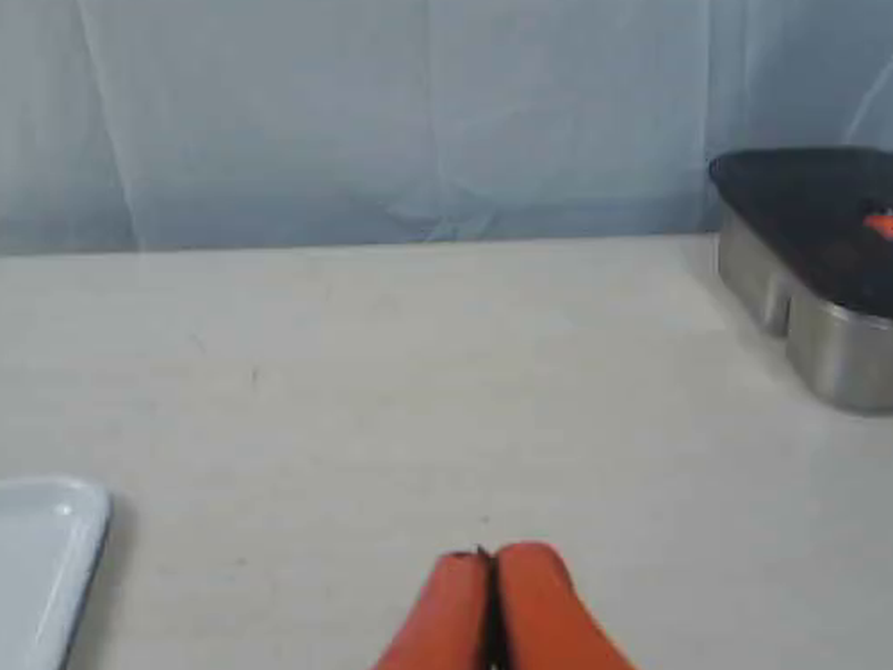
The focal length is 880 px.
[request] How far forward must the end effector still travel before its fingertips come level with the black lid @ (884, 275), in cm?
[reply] roughly 36.7 centimetres
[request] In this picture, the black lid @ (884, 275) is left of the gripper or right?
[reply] right
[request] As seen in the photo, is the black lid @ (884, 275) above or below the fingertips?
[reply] above
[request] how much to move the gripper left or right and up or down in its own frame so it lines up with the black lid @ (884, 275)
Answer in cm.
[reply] right by 21.7 centimetres, down by 4.1 centimetres
